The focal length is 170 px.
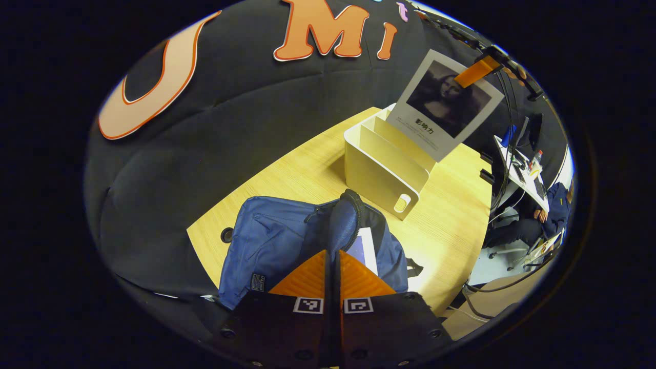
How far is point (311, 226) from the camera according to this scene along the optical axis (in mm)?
350

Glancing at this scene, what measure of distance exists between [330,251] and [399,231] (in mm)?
337

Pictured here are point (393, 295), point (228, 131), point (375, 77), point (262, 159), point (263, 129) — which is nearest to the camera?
point (393, 295)

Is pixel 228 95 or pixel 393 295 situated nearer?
pixel 393 295

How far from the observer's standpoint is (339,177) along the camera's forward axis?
544mm

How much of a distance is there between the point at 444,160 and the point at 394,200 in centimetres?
42.5

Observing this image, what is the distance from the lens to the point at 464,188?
1.564ft

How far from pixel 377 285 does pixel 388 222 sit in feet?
1.223

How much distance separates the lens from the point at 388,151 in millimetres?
410

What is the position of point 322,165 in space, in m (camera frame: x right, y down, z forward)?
(-0.016, -0.088, 0.576)

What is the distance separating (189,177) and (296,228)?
13.09 inches

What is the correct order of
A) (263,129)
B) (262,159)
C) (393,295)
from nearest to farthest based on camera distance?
(393,295), (263,129), (262,159)

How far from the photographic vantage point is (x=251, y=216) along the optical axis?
0.335 meters

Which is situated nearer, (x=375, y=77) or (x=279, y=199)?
(x=279, y=199)

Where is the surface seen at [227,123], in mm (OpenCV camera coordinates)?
(-243, -179, 320)

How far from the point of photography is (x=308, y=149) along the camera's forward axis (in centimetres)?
63.0

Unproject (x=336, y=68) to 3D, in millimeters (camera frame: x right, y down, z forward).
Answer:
(33, -471, 428)

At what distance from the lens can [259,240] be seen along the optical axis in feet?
1.033

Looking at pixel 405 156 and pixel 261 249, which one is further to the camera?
pixel 405 156

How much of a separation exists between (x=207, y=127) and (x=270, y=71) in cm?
21.6

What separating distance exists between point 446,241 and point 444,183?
0.832ft

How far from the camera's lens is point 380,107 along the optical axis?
925 mm

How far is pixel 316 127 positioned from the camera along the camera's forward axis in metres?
0.630
